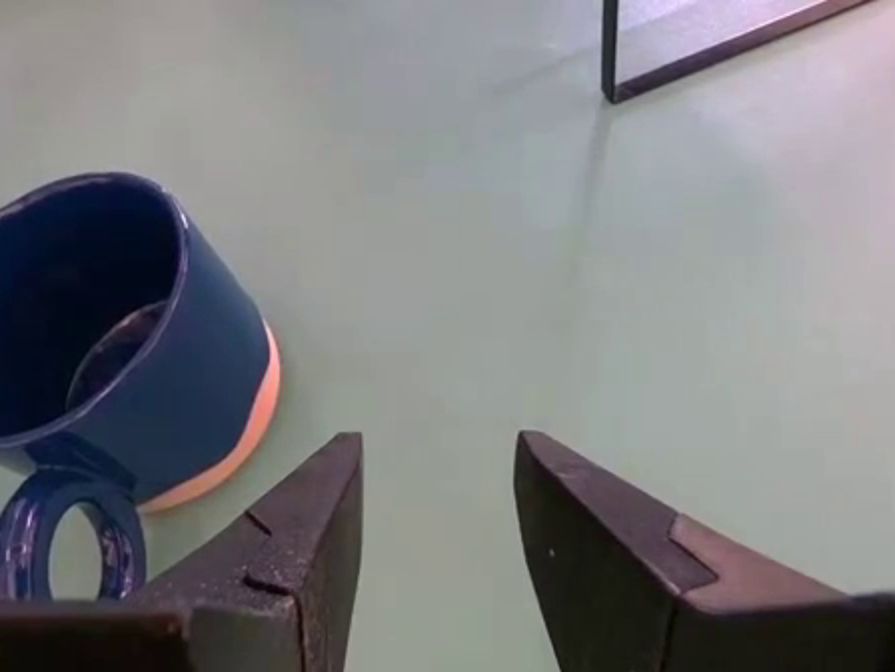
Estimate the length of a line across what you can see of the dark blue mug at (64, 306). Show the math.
Real size ~ 12.2 cm
Endpoints: (20, 198), (148, 509)
Apparent size = sqrt((148 - 20)**2 + (509 - 198)**2) = 336 px
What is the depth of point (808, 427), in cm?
21.8
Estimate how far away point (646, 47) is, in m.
0.318
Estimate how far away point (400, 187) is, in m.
0.313
